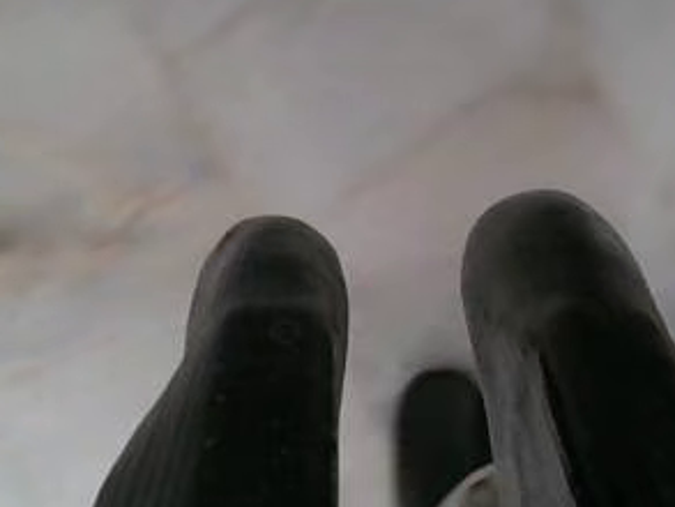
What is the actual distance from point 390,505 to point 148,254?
0.241m

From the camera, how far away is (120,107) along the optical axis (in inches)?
25.77

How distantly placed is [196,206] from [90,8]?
160 mm

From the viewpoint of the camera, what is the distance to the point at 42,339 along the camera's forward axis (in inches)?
25.85

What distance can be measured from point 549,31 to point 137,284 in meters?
0.338

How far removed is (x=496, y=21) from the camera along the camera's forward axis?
0.647 metres

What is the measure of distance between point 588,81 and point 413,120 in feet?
0.411

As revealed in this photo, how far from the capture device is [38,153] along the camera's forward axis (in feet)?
2.155

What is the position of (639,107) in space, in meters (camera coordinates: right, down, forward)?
(0.210, -0.102, 0.646)

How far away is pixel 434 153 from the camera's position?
64.9cm

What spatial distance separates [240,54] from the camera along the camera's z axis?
2.140 feet

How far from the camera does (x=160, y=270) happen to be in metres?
0.654

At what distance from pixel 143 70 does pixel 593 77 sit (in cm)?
31.5

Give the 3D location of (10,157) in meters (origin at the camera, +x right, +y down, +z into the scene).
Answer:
(-0.230, -0.067, 0.657)

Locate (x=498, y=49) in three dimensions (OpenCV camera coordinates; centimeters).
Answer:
(11.3, -14.2, 64.7)

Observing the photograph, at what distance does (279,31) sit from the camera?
2.138 feet

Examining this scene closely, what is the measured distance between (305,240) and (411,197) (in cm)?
55.0

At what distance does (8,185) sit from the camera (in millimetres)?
657
